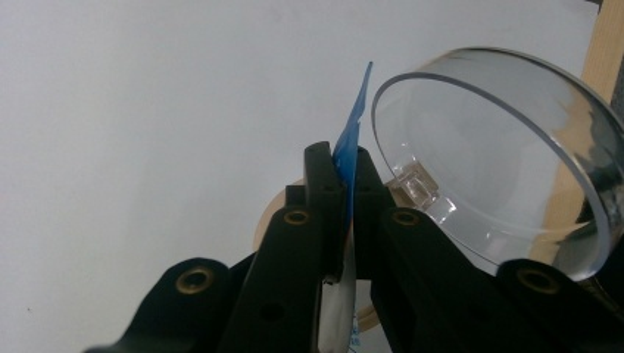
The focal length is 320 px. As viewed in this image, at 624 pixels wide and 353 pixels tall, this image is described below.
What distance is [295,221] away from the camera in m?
0.080

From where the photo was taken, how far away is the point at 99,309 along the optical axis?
25.8cm

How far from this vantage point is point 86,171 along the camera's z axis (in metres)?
0.267

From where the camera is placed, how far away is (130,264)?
259mm

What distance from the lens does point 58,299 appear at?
26.1cm

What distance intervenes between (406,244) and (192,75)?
0.830 ft

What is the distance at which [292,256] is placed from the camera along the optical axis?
2.58 inches

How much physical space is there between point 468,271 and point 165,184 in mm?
252

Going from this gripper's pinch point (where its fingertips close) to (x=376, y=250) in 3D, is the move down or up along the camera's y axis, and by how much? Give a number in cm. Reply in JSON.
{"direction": "down", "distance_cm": 1.7}

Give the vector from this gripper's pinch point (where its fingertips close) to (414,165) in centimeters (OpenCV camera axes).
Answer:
(3.4, -0.7, 2.6)

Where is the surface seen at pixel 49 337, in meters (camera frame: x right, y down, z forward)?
(-0.215, 0.131, 0.259)

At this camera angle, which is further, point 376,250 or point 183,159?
point 183,159

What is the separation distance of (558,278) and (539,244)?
0.051 metres

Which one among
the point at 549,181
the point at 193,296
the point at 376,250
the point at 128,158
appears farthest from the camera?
the point at 128,158

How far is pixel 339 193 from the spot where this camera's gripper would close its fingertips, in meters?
0.025

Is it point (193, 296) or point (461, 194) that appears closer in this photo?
point (193, 296)

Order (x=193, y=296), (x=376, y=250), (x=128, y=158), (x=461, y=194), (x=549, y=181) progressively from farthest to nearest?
(x=128, y=158) > (x=549, y=181) > (x=461, y=194) > (x=376, y=250) > (x=193, y=296)

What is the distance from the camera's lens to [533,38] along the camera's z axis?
25.1 cm

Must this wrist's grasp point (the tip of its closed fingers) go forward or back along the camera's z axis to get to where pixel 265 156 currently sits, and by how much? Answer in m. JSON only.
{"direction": "forward", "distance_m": 0.146}

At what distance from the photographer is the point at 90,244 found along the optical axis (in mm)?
262

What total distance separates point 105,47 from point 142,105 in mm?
63

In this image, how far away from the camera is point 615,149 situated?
7.1cm

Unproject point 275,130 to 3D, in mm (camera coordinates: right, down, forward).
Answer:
(-29, -38, 259)

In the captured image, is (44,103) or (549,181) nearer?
(549,181)

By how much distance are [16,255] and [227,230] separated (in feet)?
0.595

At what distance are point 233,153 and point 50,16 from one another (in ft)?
0.680

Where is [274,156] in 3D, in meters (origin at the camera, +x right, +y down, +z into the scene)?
(-0.030, -0.016, 0.257)
